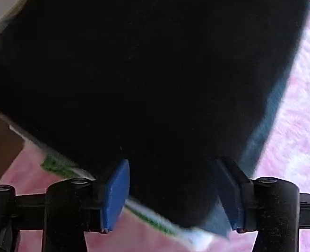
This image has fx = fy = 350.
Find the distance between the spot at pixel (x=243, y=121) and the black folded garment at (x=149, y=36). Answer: approx. 9.1 cm
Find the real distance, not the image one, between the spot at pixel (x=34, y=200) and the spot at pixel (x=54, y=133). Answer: approx. 14.8 cm
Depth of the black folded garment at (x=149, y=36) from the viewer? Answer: approx. 25.3 cm
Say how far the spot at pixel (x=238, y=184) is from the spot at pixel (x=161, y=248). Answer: approx. 28.4 cm
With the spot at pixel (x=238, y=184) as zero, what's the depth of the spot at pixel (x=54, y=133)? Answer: approx. 13.5 cm
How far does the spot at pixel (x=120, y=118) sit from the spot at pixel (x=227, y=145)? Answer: approx. 7.2 cm
